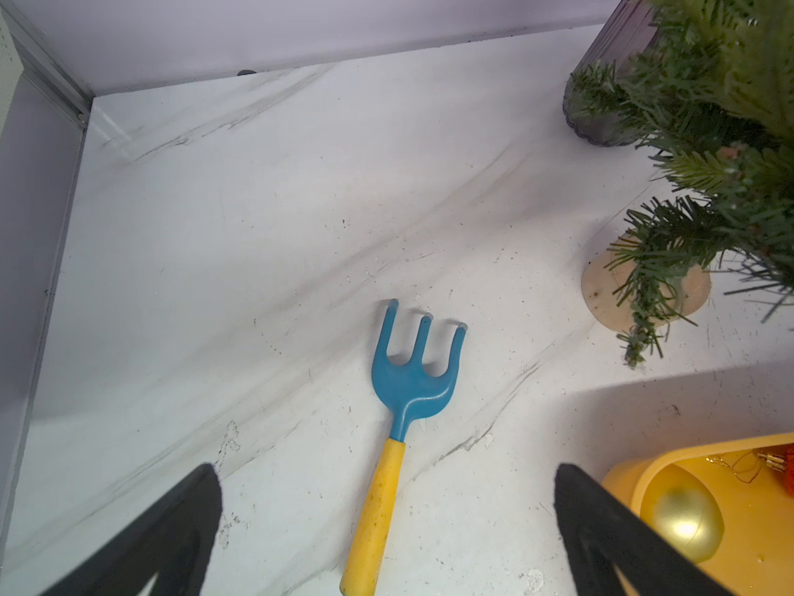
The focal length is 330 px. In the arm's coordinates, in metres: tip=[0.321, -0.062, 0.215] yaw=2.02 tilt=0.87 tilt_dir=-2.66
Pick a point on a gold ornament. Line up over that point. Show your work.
Gold ornament: at (679, 505)
Spot straight below the gripper: (402, 459)
Error right in the image ≈ 0.183 m
Error up in the image ≈ -0.025 m
Image right, in the arm's axes = (cos(yaw), sin(yaw)) = (cos(2.02), sin(2.02)) = (-0.434, 0.901)
Image up, in the arm's axes = (-sin(yaw), cos(yaw)) = (-0.901, -0.434)
Move = error right × image right + error up × image up = 0.183 × (-0.434, 0.901) + (-0.025) × (-0.901, -0.434) = (-0.057, 0.176) m
New position = tip + move = (0.321, -0.062) + (-0.057, 0.176) = (0.264, 0.114) m
Distance to move = √((-0.057)² + 0.176²) = 0.185 m
Already lined up (within 0.02 m)? 0.185 ≥ 0.02, so no
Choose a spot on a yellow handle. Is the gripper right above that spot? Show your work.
Yellow handle: at (361, 574)
Spot straight below the gripper: (402, 459)
Error right in the image ≈ -0.029 m
Error up in the image ≈ -0.068 m
Image right, in the arm's axes = (cos(yaw), sin(yaw)) = (cos(2.02), sin(2.02)) = (-0.434, 0.901)
Image up, in the arm's axes = (-sin(yaw), cos(yaw)) = (-0.901, -0.434)
Move = error right × image right + error up × image up = -0.029 × (-0.434, 0.901) + (-0.068) × (-0.901, -0.434) = (0.074, 0.003) m
New position = tip + move = (0.321, -0.062) + (0.074, 0.003) = (0.395, -0.059) m
Distance to move = √(0.074² + 0.003²) = 0.074 m
Lined up (within 0.02 m)? 0.074 ≥ 0.02, so no
